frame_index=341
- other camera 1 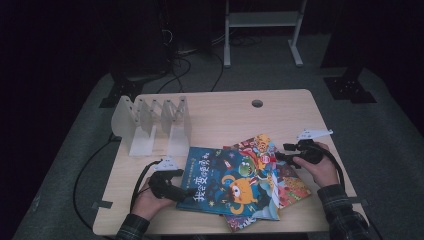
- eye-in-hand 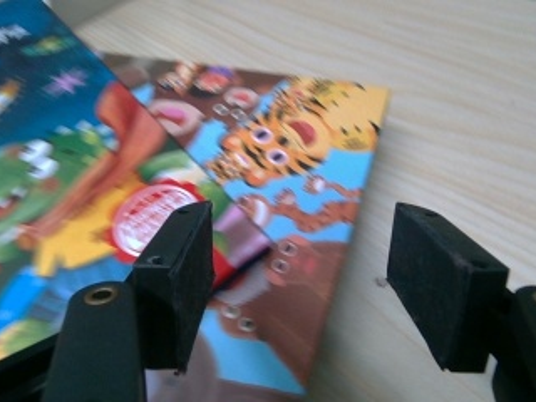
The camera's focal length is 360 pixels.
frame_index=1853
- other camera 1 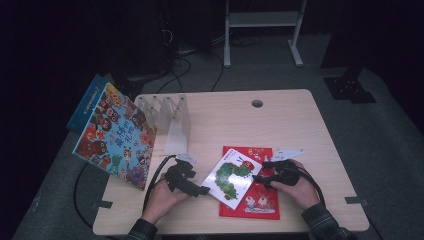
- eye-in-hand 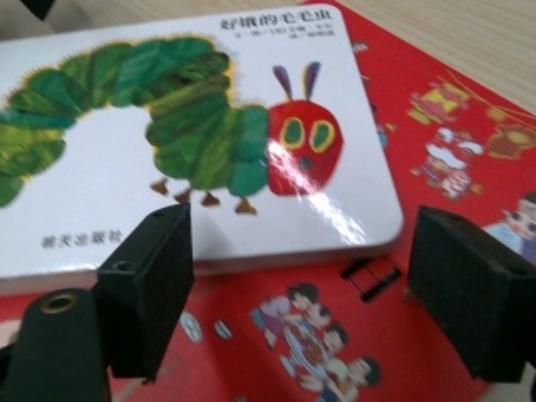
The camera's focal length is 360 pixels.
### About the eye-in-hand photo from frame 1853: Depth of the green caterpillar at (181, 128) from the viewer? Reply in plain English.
I'd say 0.133 m.

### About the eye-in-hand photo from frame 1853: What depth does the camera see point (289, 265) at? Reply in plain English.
Depth: 0.112 m.

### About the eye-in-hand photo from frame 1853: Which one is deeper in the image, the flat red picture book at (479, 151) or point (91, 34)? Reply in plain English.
Point (91, 34) is the more distant one.

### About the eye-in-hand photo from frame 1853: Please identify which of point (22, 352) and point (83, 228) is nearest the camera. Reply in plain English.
Should be point (22, 352).

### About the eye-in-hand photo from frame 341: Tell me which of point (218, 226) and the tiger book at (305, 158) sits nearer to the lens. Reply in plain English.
Pretty sure it's point (218, 226).

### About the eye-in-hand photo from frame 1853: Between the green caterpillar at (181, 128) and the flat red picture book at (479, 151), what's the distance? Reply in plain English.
Around 0.107 m.

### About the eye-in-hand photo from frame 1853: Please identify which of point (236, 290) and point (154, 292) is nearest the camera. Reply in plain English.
Point (154, 292), by the look of it.

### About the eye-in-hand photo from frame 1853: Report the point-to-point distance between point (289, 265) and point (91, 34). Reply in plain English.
Roughly 0.151 m in a straight line.

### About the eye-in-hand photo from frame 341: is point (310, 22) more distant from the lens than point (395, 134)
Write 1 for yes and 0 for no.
1

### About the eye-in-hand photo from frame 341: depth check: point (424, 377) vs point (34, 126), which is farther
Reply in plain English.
Point (34, 126), by depth.

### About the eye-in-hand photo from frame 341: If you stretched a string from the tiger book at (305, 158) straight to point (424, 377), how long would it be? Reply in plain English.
Straight line: 0.091 m.

